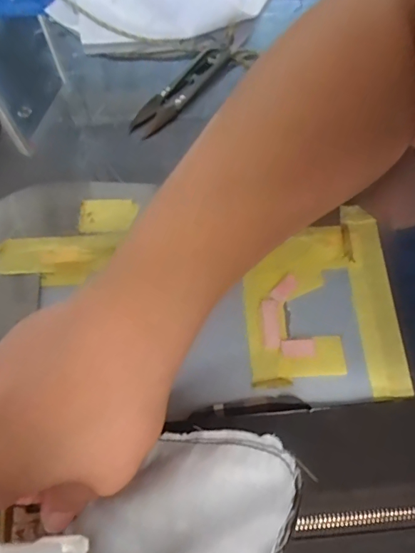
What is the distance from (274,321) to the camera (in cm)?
26.2

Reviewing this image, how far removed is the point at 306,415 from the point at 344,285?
8.9 cm

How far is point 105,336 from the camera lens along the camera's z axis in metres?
0.170

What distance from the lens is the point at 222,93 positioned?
1.075 ft

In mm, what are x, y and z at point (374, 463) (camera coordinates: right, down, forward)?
(96, 107, 235)

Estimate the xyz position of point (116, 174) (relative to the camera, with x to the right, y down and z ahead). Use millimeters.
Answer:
(-67, -76, 303)

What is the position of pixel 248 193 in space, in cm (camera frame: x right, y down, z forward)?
(2.0, -4.0, 19.9)

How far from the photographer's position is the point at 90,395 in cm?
16.2

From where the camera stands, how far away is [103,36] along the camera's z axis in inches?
12.95

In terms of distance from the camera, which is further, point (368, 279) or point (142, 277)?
point (368, 279)

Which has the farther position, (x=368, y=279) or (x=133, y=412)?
(x=368, y=279)

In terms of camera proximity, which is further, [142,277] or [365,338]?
[365,338]

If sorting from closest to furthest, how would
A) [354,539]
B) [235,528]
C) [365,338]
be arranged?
[235,528]
[354,539]
[365,338]

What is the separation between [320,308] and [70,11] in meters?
0.305

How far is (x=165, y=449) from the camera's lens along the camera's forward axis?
0.204 meters

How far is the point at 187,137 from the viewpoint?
0.315 m

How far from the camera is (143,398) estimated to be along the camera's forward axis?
0.567ft

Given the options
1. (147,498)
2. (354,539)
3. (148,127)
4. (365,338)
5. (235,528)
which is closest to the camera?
(235,528)

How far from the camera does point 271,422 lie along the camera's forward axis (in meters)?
0.232

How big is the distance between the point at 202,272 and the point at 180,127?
0.172 meters

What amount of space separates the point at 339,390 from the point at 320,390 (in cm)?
1.1

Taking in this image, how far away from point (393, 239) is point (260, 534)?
0.269 metres

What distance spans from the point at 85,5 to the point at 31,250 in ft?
0.677
